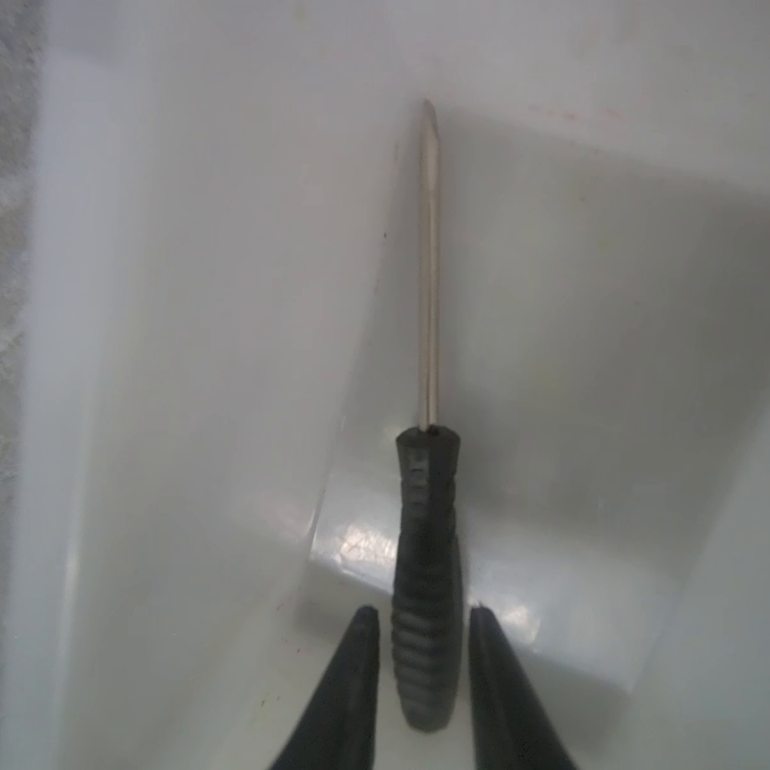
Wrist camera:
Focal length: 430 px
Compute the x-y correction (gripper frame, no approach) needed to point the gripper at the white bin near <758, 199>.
right: 6.8cm and up: 8.0cm
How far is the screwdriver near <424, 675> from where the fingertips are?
1.2cm
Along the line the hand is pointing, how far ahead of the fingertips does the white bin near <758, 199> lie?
3.8cm
